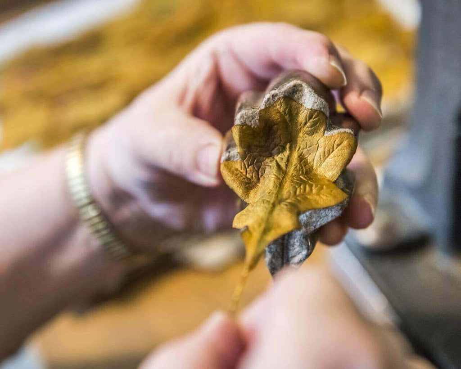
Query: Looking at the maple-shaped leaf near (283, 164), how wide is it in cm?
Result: approx. 5.6 centimetres
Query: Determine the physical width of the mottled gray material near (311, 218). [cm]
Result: approx. 5.6 centimetres
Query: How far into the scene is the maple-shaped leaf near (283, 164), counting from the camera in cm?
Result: approx. 31.2 centimetres
